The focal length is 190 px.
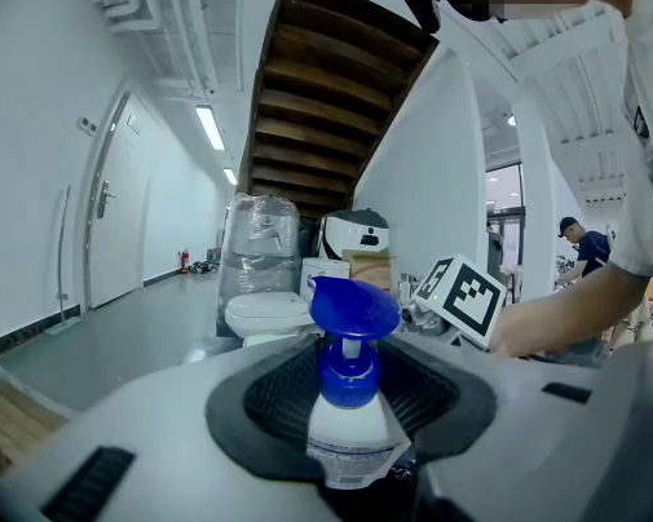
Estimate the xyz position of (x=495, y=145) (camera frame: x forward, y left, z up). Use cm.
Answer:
(348.3, -445.0, 300.6)

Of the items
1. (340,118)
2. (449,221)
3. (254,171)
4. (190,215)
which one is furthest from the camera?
(190,215)

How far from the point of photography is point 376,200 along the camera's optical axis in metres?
2.007

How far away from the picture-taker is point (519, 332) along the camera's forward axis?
0.484ft

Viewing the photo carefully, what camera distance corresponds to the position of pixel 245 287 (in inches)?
51.06

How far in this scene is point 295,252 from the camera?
56.47 inches

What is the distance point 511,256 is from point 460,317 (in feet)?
22.312

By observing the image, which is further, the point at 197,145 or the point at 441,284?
the point at 197,145

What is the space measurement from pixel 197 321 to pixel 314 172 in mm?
2022

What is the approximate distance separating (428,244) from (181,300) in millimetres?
2725

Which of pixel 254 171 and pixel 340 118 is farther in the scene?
pixel 254 171

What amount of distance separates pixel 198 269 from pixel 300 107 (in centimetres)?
359.1

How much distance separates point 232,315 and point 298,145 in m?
1.694

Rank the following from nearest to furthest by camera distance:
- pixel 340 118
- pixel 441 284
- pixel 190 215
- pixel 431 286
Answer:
pixel 441 284, pixel 431 286, pixel 340 118, pixel 190 215

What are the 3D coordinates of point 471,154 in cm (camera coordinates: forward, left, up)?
(90.2, -88.9, 65.1)

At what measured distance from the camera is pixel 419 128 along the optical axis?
1331mm

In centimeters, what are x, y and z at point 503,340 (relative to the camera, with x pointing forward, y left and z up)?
(15.1, -18.1, -9.0)

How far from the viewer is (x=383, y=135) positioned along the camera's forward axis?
163.7 centimetres

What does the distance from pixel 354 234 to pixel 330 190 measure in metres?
1.120

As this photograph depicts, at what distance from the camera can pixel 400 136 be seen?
1.604m

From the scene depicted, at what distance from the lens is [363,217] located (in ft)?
4.867

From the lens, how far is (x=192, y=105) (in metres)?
2.043

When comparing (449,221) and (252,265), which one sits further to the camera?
(252,265)
